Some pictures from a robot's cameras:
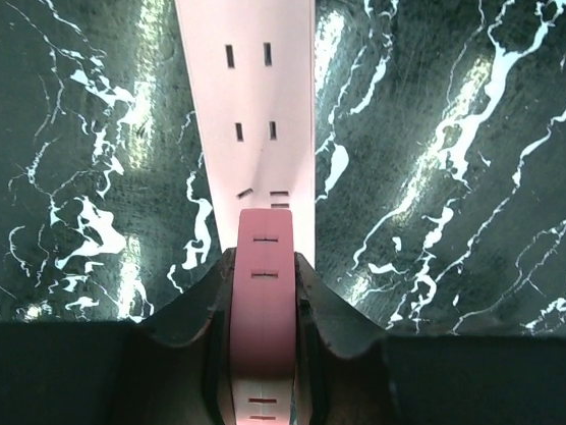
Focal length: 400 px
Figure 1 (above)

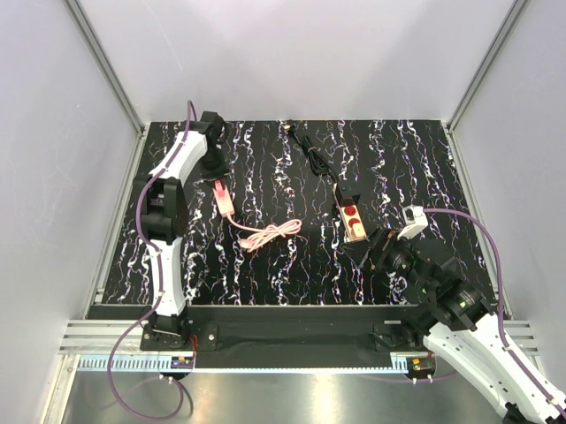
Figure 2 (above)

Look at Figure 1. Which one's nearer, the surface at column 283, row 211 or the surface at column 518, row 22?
That would be the surface at column 283, row 211.

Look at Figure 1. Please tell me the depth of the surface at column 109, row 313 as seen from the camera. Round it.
The camera is 25 centimeters from the surface at column 109, row 313.

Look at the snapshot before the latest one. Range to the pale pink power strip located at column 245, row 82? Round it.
The pale pink power strip located at column 245, row 82 sits about 13 centimeters away.

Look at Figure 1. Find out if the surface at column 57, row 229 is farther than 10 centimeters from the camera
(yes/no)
Yes

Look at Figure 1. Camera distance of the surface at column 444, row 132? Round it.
Roughly 18 centimeters from the viewpoint.

